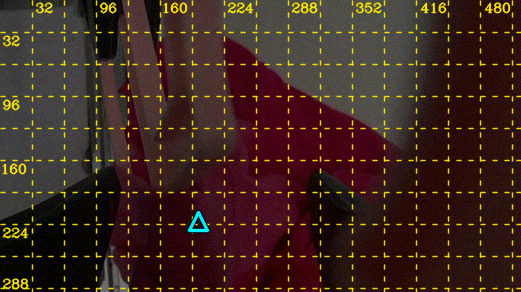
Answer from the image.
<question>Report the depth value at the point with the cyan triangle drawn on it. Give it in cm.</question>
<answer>11.4</answer>
